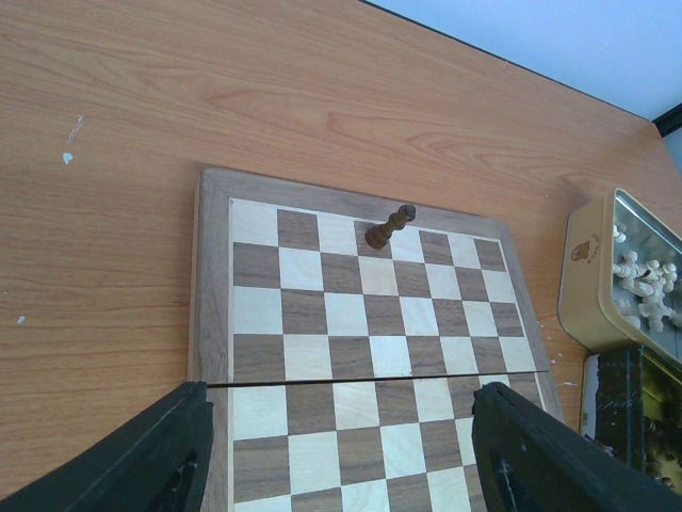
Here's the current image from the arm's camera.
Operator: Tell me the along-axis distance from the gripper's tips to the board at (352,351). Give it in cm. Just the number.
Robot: 15.1
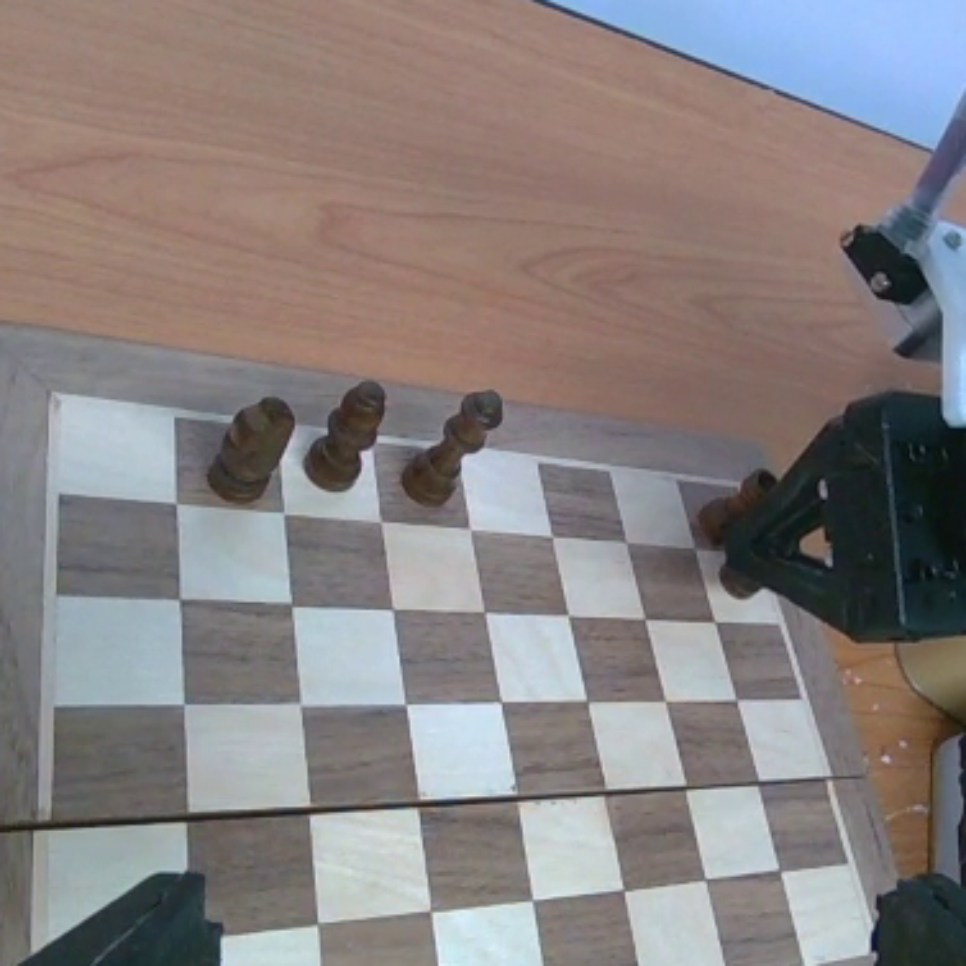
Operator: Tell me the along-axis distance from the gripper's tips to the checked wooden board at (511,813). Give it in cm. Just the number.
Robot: 16.0
